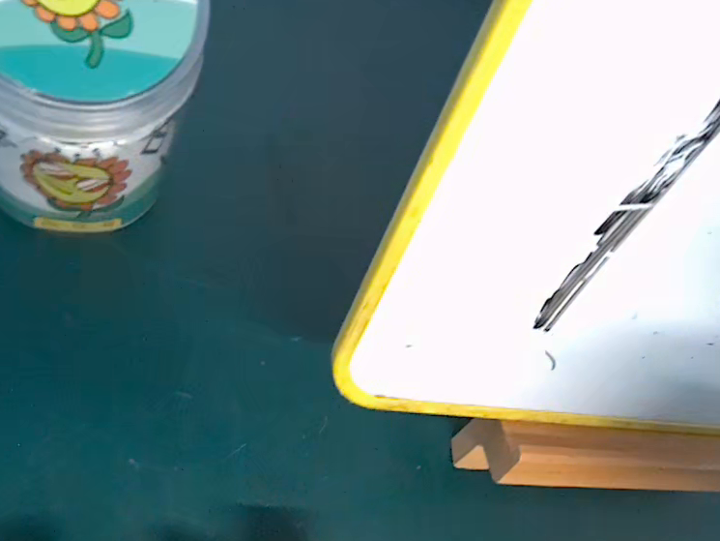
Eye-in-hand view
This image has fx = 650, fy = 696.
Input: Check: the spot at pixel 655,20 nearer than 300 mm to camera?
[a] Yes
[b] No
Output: a
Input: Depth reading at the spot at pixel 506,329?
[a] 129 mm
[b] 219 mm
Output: b
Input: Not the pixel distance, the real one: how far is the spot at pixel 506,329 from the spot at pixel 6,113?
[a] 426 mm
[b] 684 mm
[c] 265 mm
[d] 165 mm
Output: d
